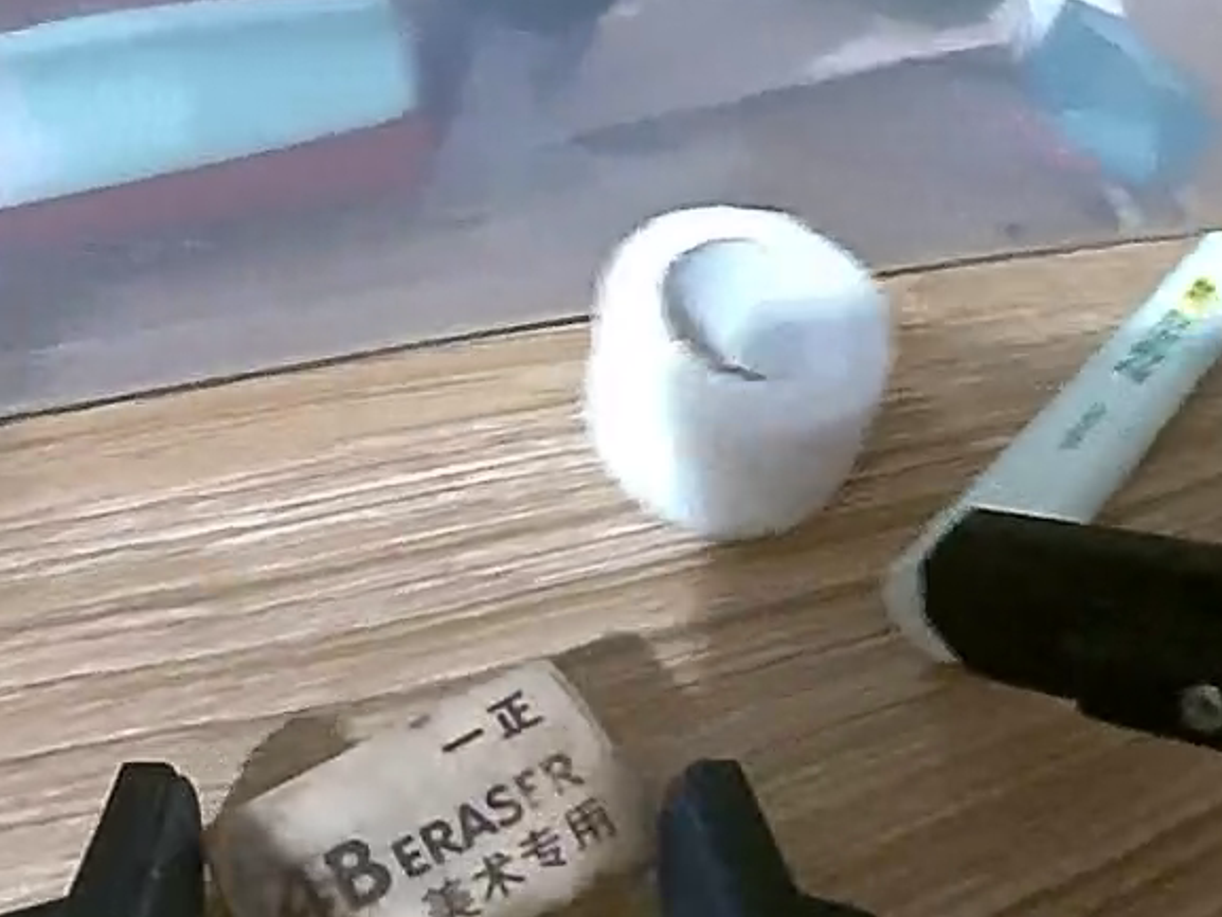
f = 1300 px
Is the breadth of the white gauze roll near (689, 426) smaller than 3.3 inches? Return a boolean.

true

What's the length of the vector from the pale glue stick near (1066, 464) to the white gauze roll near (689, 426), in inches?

2.1 inches

